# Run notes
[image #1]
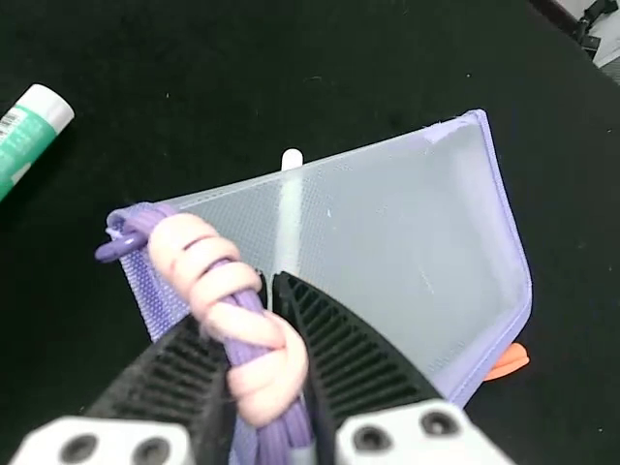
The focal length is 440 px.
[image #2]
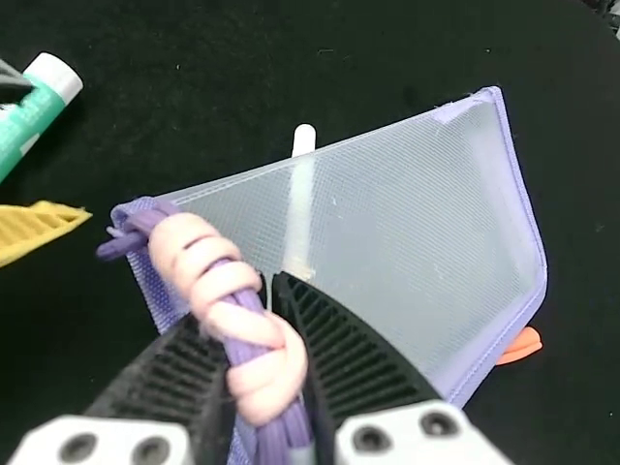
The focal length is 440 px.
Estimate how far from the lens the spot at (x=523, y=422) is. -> around 23.4cm
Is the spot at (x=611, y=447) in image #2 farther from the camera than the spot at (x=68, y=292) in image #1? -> yes
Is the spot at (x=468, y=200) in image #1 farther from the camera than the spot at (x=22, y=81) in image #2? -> yes
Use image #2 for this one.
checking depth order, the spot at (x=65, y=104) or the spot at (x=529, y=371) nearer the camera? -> the spot at (x=65, y=104)
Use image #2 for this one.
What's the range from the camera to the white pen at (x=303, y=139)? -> around 23.4cm
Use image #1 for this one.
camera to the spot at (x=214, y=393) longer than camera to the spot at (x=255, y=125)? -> no
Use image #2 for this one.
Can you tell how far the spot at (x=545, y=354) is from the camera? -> around 24.9cm
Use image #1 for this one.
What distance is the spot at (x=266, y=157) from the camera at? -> around 24.0cm
